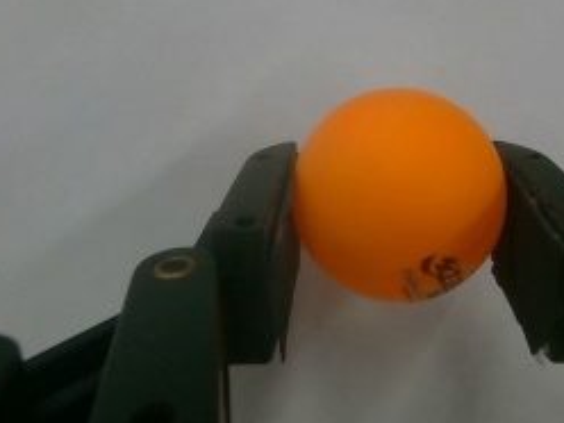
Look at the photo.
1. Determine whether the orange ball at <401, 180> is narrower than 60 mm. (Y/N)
Y.
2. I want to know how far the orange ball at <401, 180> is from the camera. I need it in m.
0.068 m or so.
